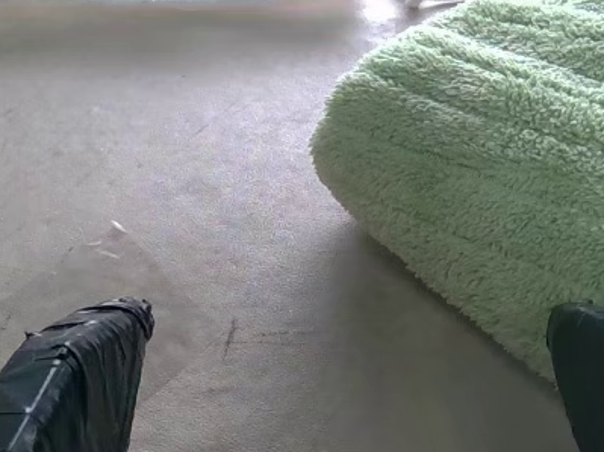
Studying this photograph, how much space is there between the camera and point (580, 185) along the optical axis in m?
0.112

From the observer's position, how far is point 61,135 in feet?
0.612

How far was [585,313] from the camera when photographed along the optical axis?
0.092 m

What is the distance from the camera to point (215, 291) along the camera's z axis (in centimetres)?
14.0

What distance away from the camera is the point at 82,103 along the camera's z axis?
200 millimetres

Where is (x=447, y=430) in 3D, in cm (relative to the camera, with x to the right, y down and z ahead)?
(2.8, 3.9, 11.3)

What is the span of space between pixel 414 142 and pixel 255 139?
0.227 feet

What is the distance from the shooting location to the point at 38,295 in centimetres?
13.8

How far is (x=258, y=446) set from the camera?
11.1 cm

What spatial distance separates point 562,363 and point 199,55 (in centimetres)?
17.5

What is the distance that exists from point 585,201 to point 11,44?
0.694 ft

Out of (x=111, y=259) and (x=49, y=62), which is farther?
(x=49, y=62)

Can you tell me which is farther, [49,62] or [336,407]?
[49,62]

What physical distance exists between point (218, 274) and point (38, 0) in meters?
0.181

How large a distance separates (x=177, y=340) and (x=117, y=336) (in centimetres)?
4.7

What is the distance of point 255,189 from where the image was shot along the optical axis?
0.169m

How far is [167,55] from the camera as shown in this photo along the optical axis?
8.87 inches

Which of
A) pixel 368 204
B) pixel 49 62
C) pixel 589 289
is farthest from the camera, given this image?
pixel 49 62

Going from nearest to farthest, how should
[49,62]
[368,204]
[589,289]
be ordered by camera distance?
[589,289]
[368,204]
[49,62]

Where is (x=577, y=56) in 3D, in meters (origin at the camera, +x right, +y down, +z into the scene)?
(0.062, -0.038, 0.139)

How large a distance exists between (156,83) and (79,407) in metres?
0.160

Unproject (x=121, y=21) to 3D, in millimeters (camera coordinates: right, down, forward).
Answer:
(-73, -82, 244)

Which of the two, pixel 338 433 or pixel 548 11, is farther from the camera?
pixel 548 11
